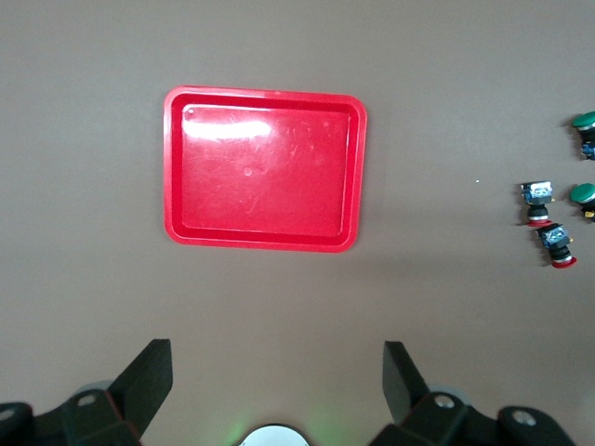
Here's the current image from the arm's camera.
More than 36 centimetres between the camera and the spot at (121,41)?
yes
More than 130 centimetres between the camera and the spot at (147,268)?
no
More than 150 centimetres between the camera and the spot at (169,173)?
no
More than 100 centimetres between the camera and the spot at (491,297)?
no
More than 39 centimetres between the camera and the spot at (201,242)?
yes
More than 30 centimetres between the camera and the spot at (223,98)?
yes
